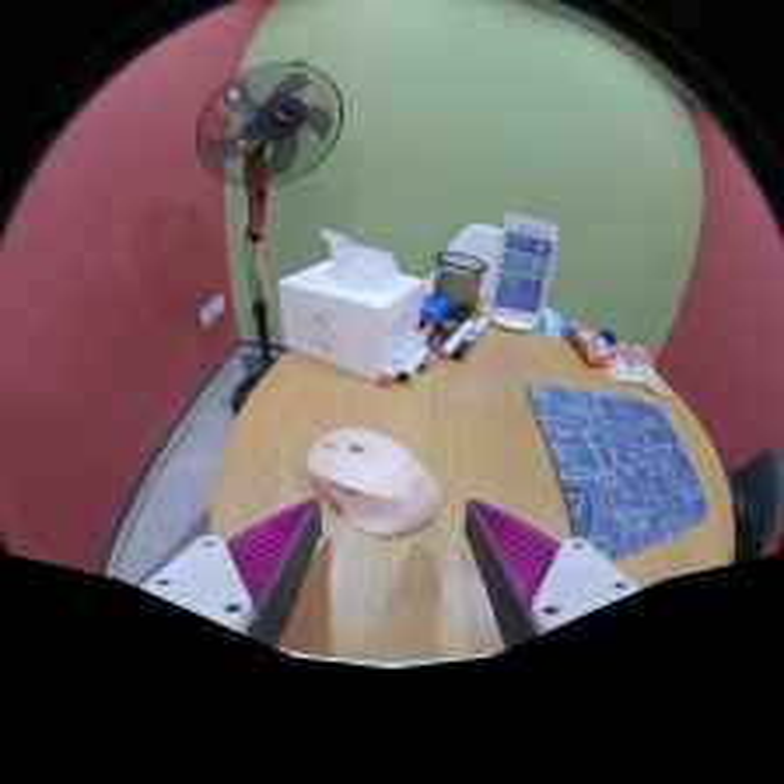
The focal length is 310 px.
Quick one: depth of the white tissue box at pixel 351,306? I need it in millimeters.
307 mm
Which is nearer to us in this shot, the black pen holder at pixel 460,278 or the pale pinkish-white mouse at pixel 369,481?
the pale pinkish-white mouse
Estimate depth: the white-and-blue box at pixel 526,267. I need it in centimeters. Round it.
44 cm
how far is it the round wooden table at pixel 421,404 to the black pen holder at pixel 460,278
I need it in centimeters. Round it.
24 cm
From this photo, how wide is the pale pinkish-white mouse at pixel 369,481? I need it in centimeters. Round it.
7 cm
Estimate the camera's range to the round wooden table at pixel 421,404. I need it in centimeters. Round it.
33 cm
